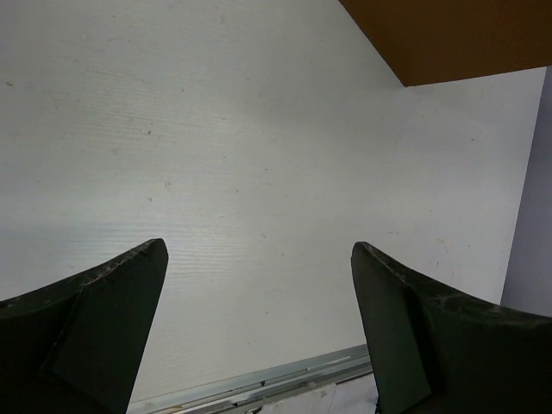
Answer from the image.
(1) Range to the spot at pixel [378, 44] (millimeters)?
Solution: 375
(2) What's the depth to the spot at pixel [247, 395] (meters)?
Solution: 0.382
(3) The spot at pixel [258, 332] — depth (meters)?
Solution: 0.367
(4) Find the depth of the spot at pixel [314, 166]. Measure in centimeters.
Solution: 36.8
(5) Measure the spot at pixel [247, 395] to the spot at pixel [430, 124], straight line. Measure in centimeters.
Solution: 41.4
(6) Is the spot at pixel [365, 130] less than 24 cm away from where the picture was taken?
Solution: No.
